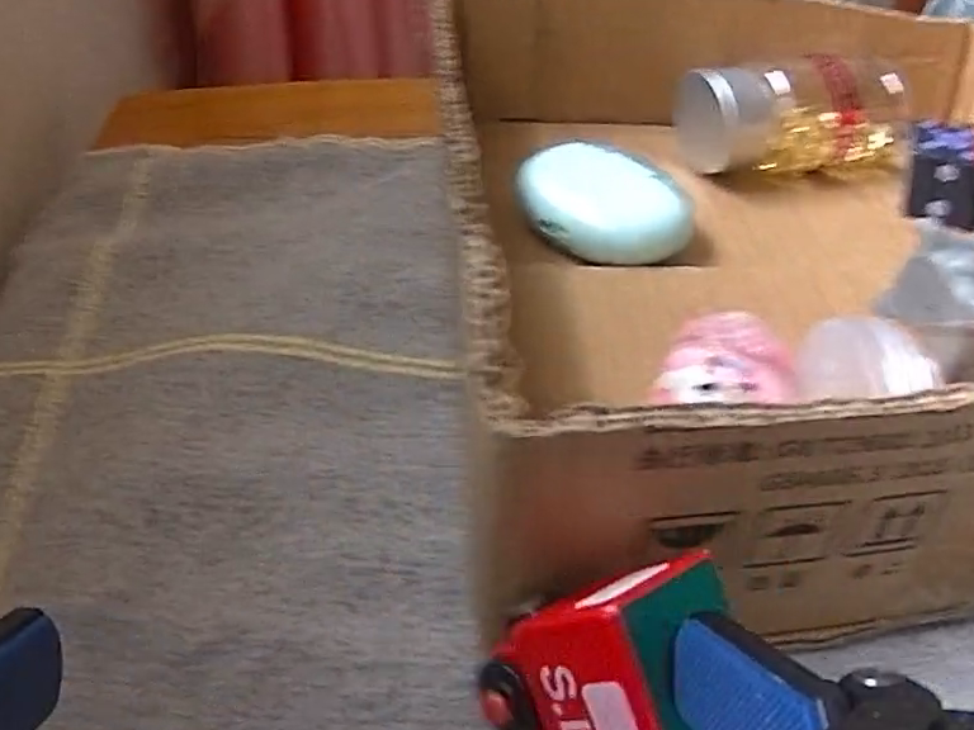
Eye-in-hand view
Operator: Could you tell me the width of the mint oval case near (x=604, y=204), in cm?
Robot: 5.6
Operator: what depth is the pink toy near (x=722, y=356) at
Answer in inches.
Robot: 8.4
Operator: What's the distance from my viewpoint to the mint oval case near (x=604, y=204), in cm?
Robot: 28.2
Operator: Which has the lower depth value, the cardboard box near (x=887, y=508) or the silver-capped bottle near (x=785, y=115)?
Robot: cardboard box
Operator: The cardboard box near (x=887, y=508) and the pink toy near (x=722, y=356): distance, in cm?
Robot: 5.9
